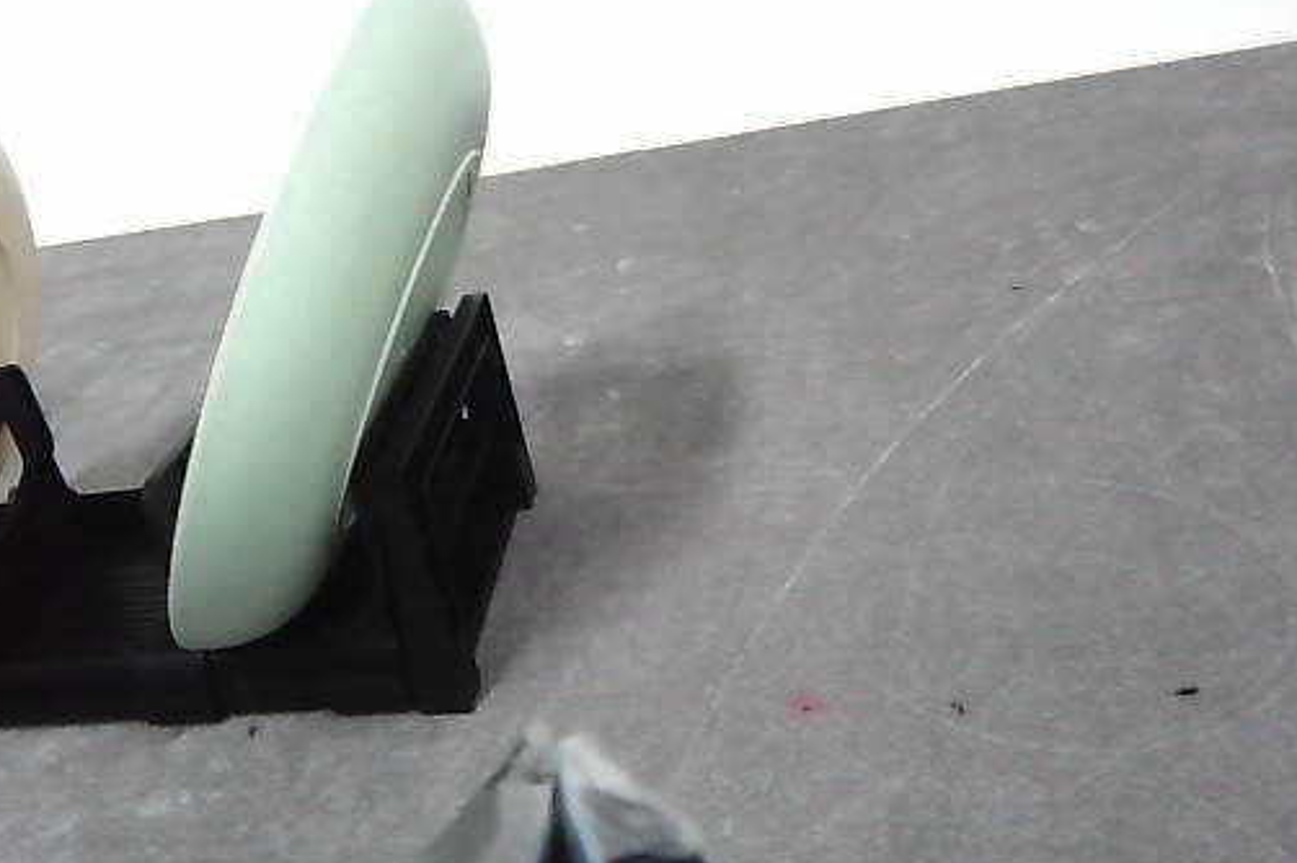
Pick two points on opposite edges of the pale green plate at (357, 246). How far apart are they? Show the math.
Actual size ≈ 17.4 cm
Edges: (186, 648), (463, 2)
Apparent size = √((463 - 186)² + (648 - 2)²) = 703 px
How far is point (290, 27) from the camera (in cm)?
72.4
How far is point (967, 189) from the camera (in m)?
0.573
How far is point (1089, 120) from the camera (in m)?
0.618
